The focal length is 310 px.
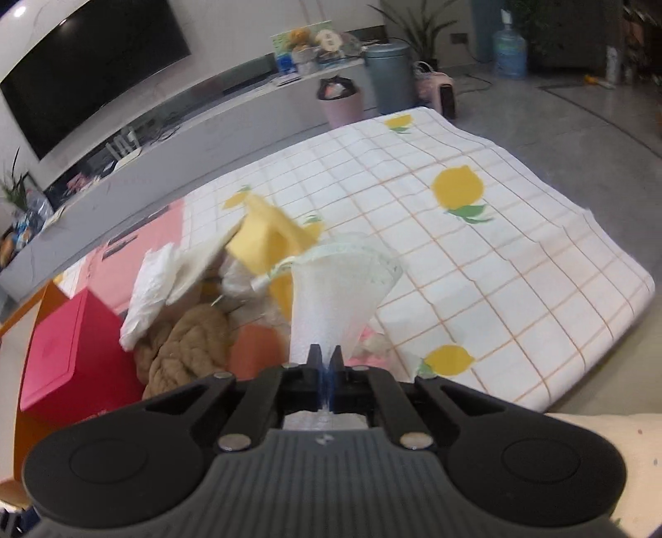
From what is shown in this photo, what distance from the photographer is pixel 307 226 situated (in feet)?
1.27

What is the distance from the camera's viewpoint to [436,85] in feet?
3.88

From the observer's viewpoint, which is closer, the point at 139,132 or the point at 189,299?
the point at 189,299

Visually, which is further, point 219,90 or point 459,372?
point 219,90

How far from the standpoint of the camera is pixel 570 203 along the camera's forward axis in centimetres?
30.3

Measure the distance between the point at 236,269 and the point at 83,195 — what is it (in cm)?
185.1

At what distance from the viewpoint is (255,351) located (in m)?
0.20

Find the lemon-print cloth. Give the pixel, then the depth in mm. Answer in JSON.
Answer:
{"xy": [476, 248], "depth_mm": 298}

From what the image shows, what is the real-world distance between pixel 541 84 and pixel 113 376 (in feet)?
8.82

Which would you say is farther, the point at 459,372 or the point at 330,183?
the point at 330,183

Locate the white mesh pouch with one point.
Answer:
[331, 306]

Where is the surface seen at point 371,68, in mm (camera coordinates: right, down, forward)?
(231, -1084, 1327)

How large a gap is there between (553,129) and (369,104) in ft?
3.37

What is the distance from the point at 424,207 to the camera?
357 millimetres

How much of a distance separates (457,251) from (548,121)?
160.9 centimetres

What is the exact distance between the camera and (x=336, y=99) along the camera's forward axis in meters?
1.19

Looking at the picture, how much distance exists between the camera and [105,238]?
1.52 meters

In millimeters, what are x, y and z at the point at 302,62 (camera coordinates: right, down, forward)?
(-138, -1197, 1414)

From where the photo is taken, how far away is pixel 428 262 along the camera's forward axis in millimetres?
304
